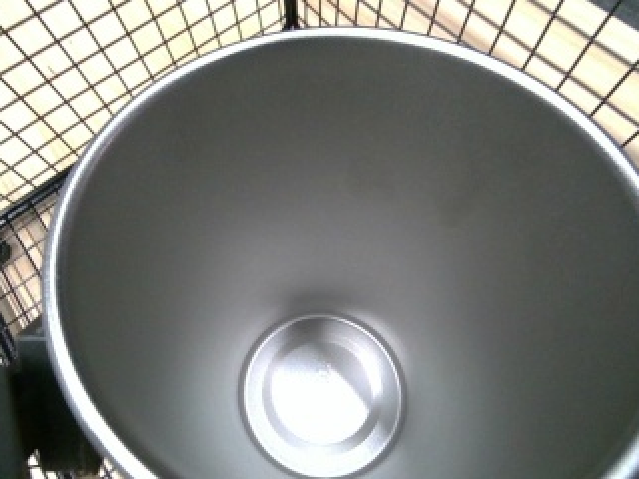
So which is further, the spot at pixel column 0, row 318 or the spot at pixel column 516, row 32? Answer: As for the spot at pixel column 0, row 318 and the spot at pixel column 516, row 32, the farther away is the spot at pixel column 516, row 32.
The spot at pixel column 116, row 46 — depth? Answer: By my estimate, the spot at pixel column 116, row 46 is 24.1 centimeters from the camera.
At what distance from the camera does the spot at pixel column 598, row 76 appear? Answer: The camera sees the spot at pixel column 598, row 76 at a depth of 22.2 centimeters.
what depth is the spot at pixel column 14, row 276 at Answer: The camera is separated from the spot at pixel column 14, row 276 by 18.7 centimeters.
Where along the depth axis is the spot at pixel column 40, row 200, counting from the camera? Answer: Along the camera's viewing axis, the spot at pixel column 40, row 200 is 20.0 centimeters out.
